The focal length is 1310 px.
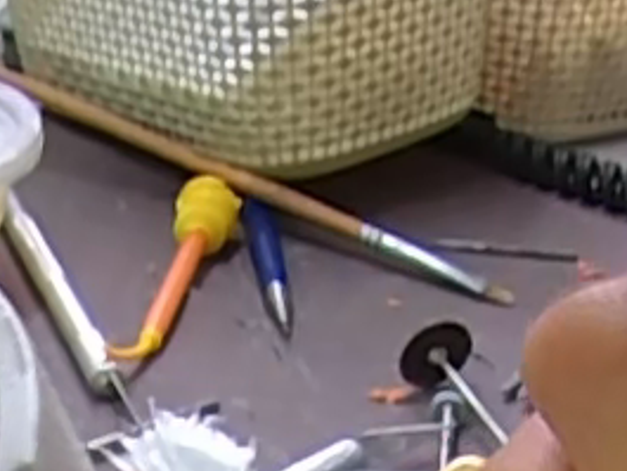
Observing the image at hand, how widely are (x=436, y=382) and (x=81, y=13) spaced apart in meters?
0.183

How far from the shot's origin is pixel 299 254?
1.206 ft

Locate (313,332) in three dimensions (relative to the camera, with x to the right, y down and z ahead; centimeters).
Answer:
(0.0, 2.4, 32.5)

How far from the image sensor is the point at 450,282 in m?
0.351

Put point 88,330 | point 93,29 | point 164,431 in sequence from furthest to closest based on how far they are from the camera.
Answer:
point 93,29
point 88,330
point 164,431

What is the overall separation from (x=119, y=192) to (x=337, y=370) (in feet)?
0.400

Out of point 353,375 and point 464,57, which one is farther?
point 464,57

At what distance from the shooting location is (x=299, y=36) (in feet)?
1.180

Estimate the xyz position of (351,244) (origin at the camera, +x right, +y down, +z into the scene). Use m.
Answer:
(0.011, 0.003, 0.369)

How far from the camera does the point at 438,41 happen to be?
39.3cm

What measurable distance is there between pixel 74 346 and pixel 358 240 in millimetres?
98

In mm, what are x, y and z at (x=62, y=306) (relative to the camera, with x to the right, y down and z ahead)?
(-61, 17, 315)

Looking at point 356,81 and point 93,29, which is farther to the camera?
point 93,29

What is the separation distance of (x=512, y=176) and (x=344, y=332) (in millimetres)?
129

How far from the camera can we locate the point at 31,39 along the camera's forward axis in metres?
0.441

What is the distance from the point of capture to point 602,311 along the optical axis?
128mm

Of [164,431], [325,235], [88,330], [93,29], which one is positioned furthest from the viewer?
[93,29]

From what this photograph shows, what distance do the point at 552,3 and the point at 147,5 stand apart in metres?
0.135

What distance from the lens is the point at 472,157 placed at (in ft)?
1.424

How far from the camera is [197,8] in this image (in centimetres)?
36.6

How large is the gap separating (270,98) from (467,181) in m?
0.088

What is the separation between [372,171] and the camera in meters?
0.405

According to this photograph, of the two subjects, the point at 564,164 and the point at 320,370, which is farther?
the point at 564,164
